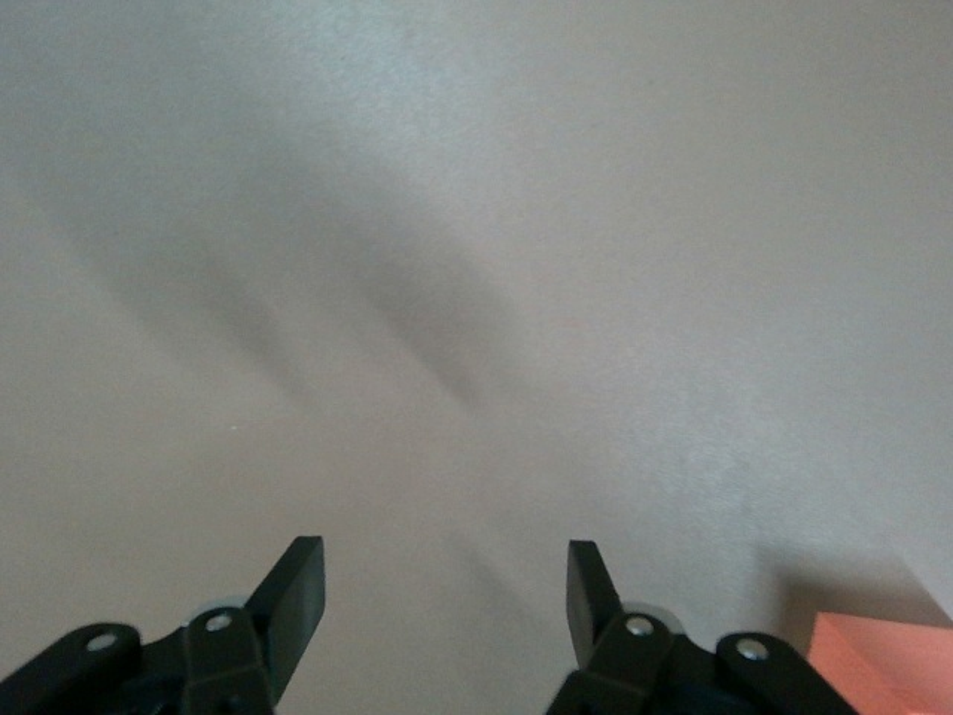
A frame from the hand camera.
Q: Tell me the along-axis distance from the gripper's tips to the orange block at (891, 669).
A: The orange block at (891, 669): 69 mm.
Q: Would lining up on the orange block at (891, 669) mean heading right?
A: yes
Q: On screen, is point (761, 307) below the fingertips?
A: No.
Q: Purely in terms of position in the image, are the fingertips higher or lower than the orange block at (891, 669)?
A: The fingertips are higher in the image.
